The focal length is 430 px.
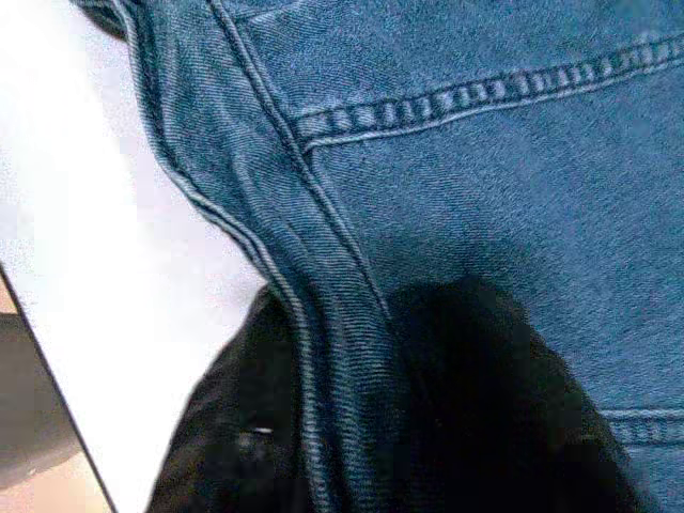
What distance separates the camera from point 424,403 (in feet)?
0.275

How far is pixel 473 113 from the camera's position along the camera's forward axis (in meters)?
0.109

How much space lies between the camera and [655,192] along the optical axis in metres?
0.118

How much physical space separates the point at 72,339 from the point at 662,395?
5.31 inches

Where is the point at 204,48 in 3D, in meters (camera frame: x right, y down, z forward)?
(-0.033, -0.049, 0.102)

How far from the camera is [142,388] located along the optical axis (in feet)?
0.298

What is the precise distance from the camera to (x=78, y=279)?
3.79 inches

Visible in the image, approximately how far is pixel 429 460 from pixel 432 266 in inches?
1.62

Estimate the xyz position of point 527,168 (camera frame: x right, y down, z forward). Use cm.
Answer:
(4.7, -2.1, 10.9)

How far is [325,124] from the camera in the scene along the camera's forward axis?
97 mm

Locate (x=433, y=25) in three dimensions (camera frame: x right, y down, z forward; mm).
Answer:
(24, -60, 113)

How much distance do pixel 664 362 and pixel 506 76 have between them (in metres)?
0.082

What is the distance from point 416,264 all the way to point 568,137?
58 millimetres

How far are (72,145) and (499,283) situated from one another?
0.103 meters

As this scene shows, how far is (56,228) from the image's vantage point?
0.097 meters

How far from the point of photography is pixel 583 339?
4.07 inches

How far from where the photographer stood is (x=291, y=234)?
8.8 centimetres

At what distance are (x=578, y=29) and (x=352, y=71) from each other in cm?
7.2
